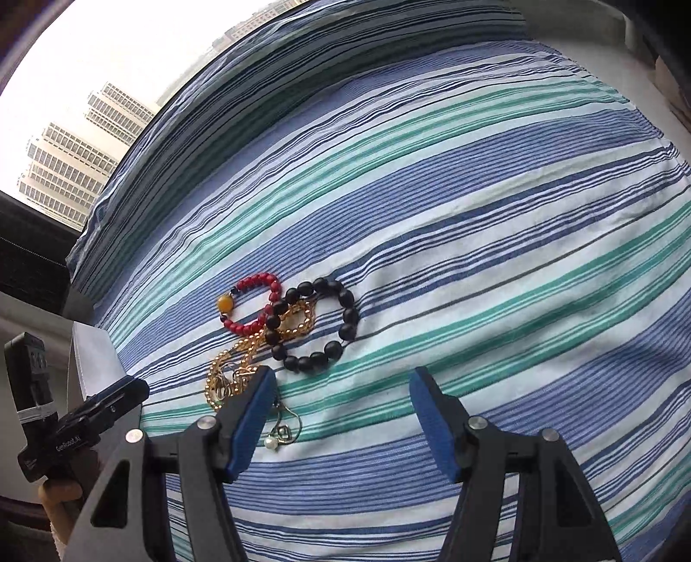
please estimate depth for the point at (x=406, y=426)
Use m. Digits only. 0.147
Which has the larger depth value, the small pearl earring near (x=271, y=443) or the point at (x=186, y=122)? point at (x=186, y=122)
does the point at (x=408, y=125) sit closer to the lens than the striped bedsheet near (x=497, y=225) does Nope
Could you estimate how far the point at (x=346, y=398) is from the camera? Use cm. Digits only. 16.6
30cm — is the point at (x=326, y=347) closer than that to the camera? Yep
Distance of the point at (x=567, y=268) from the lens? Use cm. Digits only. 12.4
